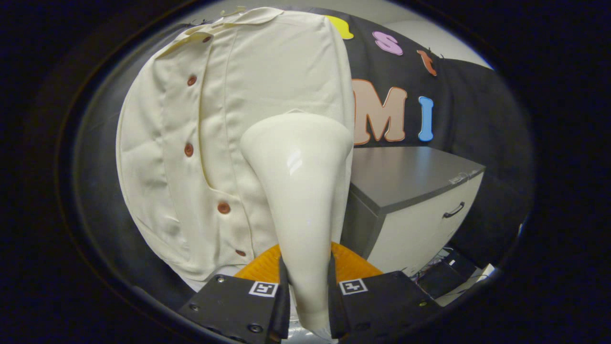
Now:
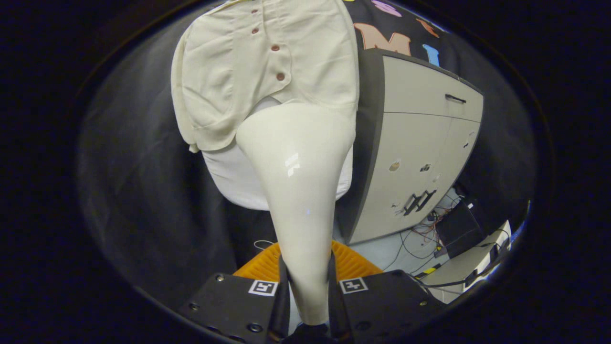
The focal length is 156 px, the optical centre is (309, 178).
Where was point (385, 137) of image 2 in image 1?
hidden
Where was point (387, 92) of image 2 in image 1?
[374, 251]
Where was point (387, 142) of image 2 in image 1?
hidden
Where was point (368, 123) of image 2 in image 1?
hidden
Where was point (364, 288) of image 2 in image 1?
on the gripper
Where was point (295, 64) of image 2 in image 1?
[256, 234]
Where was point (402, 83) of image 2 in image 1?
[396, 235]
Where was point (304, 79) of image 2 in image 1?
hidden
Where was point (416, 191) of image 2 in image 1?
hidden
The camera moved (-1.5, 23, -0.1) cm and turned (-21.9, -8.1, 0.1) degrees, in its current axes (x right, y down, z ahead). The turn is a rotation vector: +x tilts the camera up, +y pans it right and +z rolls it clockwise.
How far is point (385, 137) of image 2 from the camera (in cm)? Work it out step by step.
In image 1: hidden, so can't triangulate
Depth by eye ≈ 29.9 cm
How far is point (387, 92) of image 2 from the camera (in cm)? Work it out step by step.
In image 1: (374, 251)
Lens distortion: too large to triangulate
Depth by eye ≈ 22.0 cm
